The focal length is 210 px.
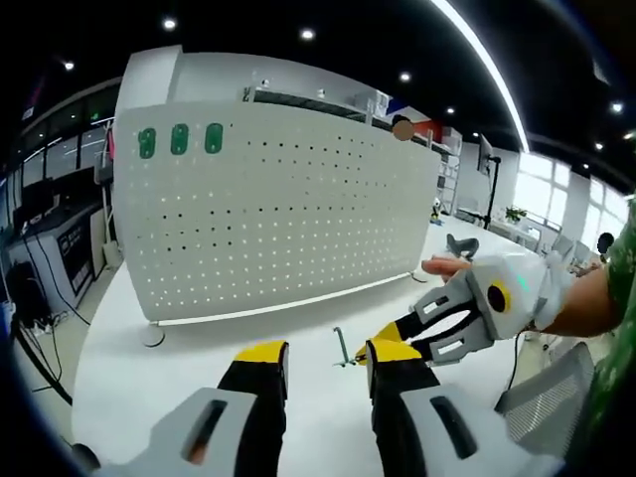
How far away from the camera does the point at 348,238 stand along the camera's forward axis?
427 mm

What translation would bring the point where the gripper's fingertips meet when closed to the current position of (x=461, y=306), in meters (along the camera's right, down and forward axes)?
(0.130, 0.008, 0.034)

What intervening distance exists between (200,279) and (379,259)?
0.396 metres

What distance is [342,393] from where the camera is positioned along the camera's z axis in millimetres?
243

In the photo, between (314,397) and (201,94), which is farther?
(201,94)

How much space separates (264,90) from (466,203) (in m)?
4.617

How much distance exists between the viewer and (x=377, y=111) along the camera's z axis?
2428 millimetres

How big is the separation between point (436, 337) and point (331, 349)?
8.32 inches

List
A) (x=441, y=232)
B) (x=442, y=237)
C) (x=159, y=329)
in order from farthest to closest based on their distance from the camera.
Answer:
(x=441, y=232)
(x=442, y=237)
(x=159, y=329)

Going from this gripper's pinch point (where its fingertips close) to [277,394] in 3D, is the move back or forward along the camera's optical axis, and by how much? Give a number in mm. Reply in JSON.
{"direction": "back", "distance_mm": 59}

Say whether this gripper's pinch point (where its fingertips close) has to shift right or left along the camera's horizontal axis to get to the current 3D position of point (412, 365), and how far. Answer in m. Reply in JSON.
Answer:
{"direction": "right", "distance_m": 0.036}

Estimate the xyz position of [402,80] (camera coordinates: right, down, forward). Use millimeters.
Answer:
(1374, -2815, 2635)

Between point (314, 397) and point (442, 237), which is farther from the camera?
point (442, 237)

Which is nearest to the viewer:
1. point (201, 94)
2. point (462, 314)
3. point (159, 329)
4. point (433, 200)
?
point (159, 329)

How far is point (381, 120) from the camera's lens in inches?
97.98

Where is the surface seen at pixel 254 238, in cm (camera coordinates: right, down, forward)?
(-11.2, -0.7, 33.0)

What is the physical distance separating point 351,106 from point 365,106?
41.7cm

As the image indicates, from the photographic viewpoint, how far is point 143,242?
0.769 feet

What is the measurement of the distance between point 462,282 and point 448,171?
4615 mm

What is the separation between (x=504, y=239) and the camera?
1.261m

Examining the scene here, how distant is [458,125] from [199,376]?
18.881 ft

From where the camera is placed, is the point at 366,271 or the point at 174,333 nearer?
the point at 174,333

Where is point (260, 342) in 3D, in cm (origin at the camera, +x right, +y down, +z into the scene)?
(-10.7, 16.8, 31.9)

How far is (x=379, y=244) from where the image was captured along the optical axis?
1.580 feet

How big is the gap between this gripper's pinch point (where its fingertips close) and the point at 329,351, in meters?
0.235

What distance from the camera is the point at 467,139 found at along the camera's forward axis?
4085 mm

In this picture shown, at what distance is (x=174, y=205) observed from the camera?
24.5 centimetres
